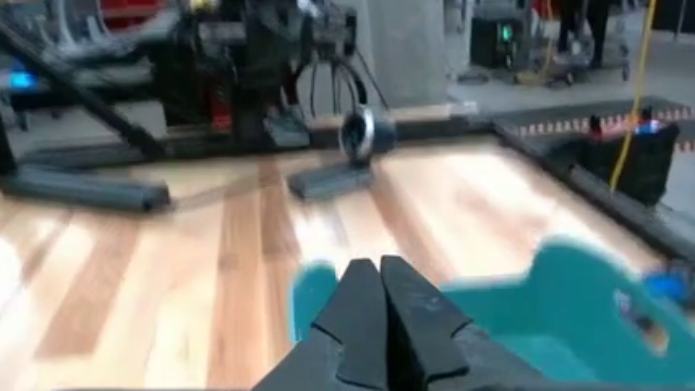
**Question:** Camera-to-point (556, 51) range, in mm?
**Answer:** 5039

**Question:** Camera-to-point (661, 210) range, in mm?
**Answer:** 2586

**Question:** Camera-to-point (29, 300) range, in mm?
**Answer:** 448

